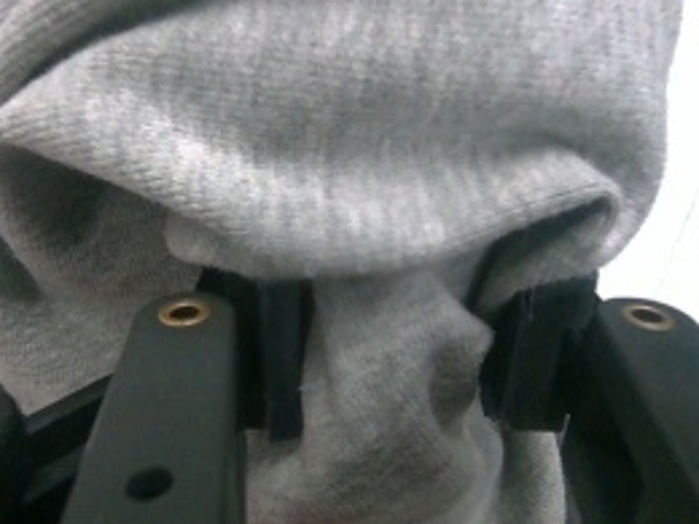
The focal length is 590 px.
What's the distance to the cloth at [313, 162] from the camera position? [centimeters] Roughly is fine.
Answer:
8 centimeters
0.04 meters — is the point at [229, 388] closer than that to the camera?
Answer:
no
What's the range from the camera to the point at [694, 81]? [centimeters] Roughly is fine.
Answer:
34 centimeters
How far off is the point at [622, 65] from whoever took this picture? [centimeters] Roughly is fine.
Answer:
8 centimeters
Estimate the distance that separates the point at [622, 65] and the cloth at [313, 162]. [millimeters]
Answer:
42 millimeters
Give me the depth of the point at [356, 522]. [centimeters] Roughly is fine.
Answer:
9 centimeters
